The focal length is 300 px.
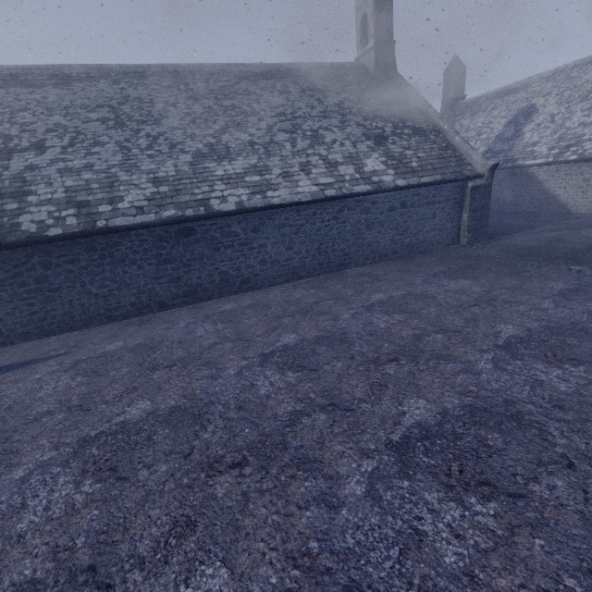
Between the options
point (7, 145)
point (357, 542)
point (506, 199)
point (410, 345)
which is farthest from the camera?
point (506, 199)

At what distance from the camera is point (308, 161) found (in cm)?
1130

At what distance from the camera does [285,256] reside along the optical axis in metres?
10.8

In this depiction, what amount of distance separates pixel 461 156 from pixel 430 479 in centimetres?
1385

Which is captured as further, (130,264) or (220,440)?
(130,264)

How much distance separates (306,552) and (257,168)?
34.9ft

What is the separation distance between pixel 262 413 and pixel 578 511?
381 centimetres

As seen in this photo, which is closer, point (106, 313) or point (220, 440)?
point (220, 440)

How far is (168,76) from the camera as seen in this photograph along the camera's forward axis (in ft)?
42.5

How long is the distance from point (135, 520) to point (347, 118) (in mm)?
14800

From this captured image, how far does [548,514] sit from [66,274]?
36.8 feet

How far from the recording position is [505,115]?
22.8 meters

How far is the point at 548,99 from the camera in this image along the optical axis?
20.5 m

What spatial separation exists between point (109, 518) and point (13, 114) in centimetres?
1383

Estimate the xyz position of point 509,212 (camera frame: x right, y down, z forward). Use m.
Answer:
(14.38, -5.65, 19.97)

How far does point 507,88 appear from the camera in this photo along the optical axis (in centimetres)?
2462

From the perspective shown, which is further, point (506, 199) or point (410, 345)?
point (506, 199)

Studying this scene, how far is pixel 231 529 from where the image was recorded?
3162 millimetres

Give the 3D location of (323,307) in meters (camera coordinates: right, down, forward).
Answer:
(0.79, 0.33, 8.52)

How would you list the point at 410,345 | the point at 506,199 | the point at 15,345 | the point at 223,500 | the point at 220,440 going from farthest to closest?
1. the point at 506,199
2. the point at 15,345
3. the point at 410,345
4. the point at 220,440
5. the point at 223,500

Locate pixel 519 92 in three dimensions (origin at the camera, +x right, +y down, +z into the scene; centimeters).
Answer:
(1749, -1589, 2317)

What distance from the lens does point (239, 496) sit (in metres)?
3.50

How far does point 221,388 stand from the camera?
18.1 ft
